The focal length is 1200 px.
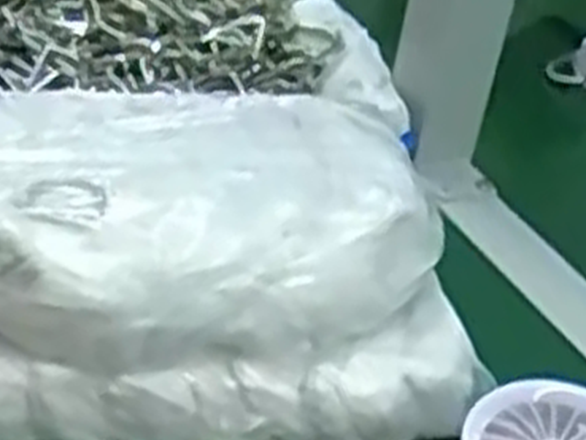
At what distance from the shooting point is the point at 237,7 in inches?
28.48

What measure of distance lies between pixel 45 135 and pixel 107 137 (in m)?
0.027

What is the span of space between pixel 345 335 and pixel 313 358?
0.057ft

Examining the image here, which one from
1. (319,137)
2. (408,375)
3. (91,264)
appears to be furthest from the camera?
(319,137)

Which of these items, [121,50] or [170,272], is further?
[121,50]

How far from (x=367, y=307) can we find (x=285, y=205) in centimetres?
5.3

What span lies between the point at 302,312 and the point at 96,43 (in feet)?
0.932

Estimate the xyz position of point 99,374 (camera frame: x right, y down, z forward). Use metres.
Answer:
(-0.072, 0.057, 0.444)

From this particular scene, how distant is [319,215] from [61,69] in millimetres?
246

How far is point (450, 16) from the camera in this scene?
2.163 feet

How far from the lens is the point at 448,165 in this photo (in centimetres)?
69.3

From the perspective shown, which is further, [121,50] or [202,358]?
[121,50]

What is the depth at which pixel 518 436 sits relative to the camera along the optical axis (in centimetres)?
43.7

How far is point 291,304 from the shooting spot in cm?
45.6

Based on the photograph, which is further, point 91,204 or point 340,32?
point 340,32

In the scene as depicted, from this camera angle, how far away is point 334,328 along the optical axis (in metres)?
0.476

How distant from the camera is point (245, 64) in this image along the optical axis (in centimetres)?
68.7

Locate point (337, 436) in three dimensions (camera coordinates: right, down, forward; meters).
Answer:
(0.018, 0.087, 0.483)

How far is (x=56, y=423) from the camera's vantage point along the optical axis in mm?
454

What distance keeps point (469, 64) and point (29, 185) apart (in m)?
0.296

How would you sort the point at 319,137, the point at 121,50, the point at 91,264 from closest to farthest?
the point at 91,264 < the point at 319,137 < the point at 121,50

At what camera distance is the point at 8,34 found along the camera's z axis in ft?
2.272

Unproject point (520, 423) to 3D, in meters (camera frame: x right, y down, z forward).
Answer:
(0.082, 0.074, 0.442)
